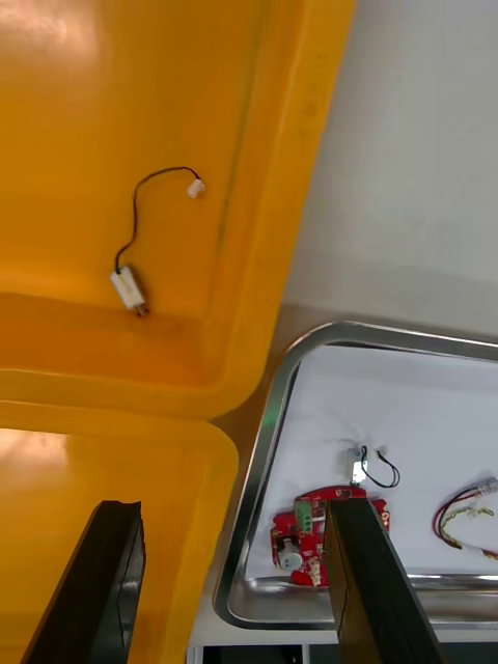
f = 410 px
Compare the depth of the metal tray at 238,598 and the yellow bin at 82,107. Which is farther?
The metal tray
